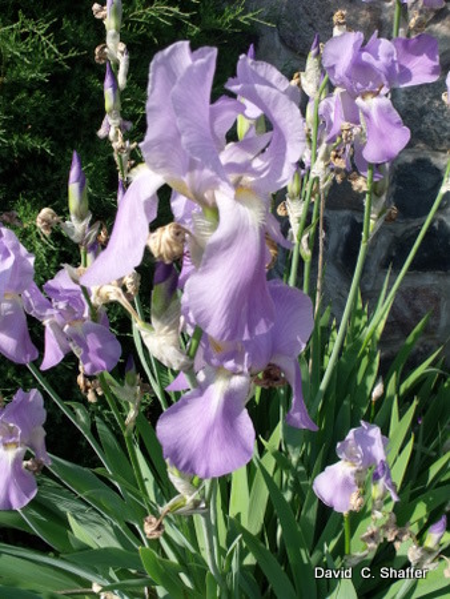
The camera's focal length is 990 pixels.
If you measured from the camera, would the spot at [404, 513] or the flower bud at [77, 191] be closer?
The flower bud at [77, 191] is closest.
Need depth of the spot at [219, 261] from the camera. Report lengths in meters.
0.575 m from the camera.
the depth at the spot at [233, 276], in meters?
0.574 m or so.
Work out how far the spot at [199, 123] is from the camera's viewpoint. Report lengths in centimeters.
Roughly 57.7 cm from the viewpoint.
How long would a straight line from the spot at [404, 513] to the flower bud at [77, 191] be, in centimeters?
Roughly 52.9 cm.
